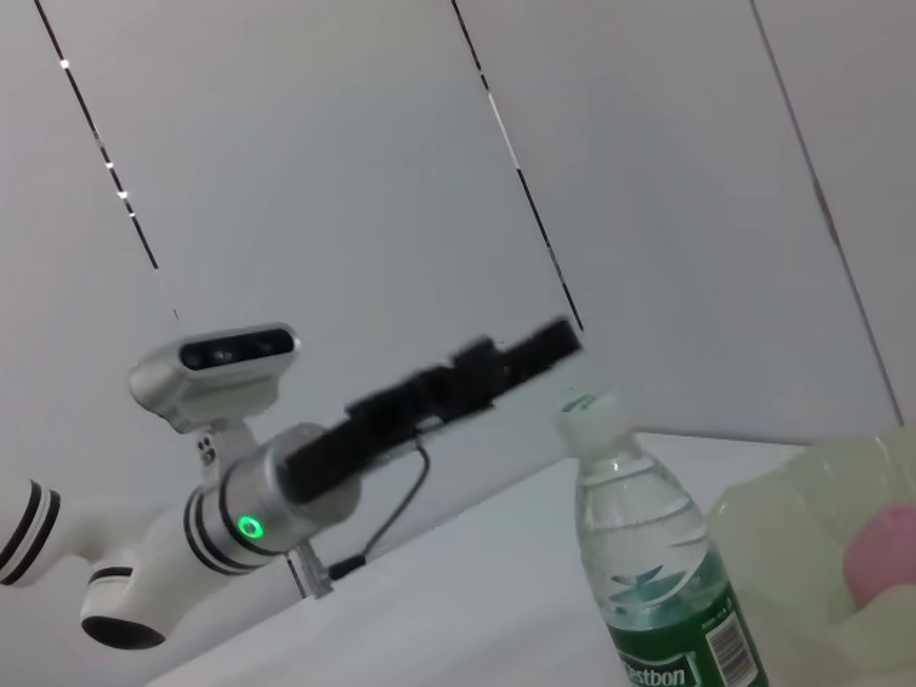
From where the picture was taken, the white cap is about 38.1 cm away.
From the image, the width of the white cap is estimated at 3.0 cm.
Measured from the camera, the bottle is 37.3 cm away.
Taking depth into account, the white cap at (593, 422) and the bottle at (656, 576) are 7.0 cm apart.
